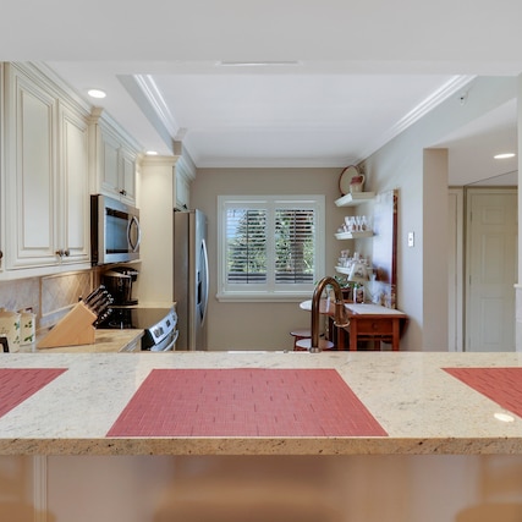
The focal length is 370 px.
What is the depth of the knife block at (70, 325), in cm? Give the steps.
Edges: (38, 349), (84, 303)
Real size ≈ 34.7 cm
Size in the image = sqrt((84 - 38)^2 + (349 - 303)^2) = 65 px
Depth = focal length * real size / size in the image = 370 * 34.7 / 65 = 197.5 cm
